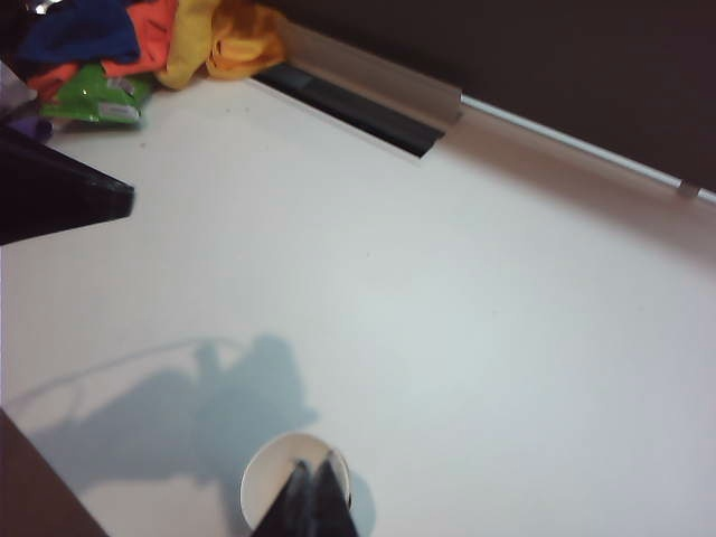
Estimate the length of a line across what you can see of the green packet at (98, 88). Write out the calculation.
Physical size ≈ 8.6 cm
Edges: (94, 120), (101, 66)
Size in pixels = √((101 − 94)² + (120 − 66)²) = 54 px
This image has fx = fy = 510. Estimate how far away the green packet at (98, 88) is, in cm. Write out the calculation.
Depth = focal length × physical size / size in pixels = 510 × 8.6 / 54 = 81.2 cm
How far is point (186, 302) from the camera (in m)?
0.598
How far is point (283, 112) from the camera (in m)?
0.815
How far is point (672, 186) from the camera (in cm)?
67.4
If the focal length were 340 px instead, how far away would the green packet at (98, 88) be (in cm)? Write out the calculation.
Depth = focal length × physical size / size in pixels = 340 × 8.6 / 54 = 54.1 cm
